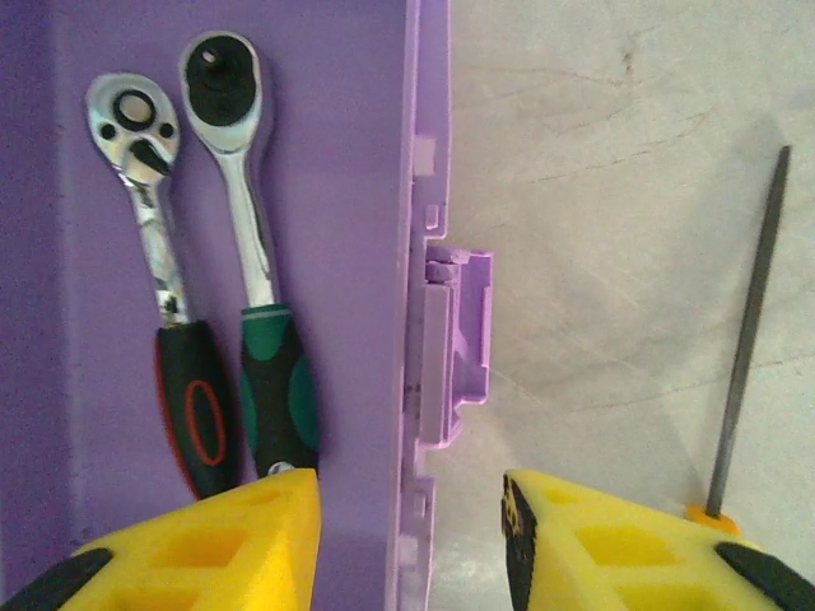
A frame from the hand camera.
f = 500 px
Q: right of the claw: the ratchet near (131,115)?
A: No
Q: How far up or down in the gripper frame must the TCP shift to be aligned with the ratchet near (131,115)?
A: Up 5.8 cm
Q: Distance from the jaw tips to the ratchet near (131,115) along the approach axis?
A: Around 10.0 cm
